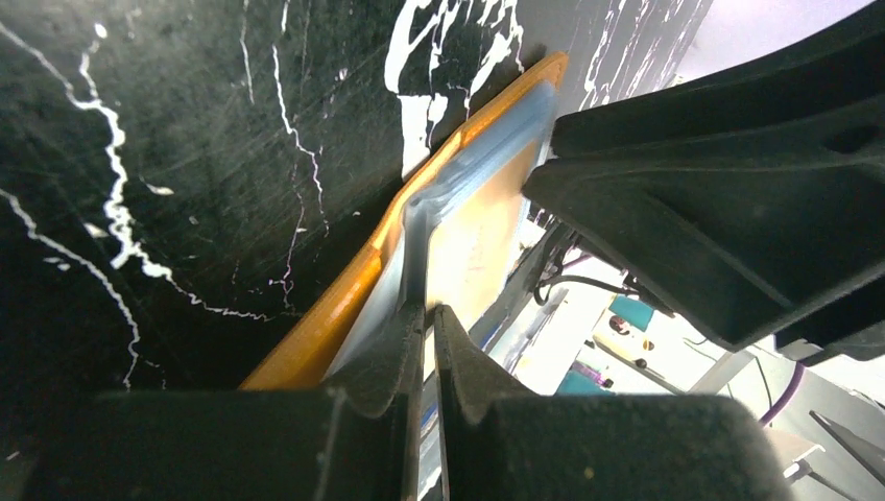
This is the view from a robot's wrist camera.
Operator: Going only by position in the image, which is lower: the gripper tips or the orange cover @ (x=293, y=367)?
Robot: the orange cover @ (x=293, y=367)
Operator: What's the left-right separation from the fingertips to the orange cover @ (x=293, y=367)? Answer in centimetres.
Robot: left by 2.6
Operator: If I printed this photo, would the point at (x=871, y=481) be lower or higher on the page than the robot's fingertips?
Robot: lower
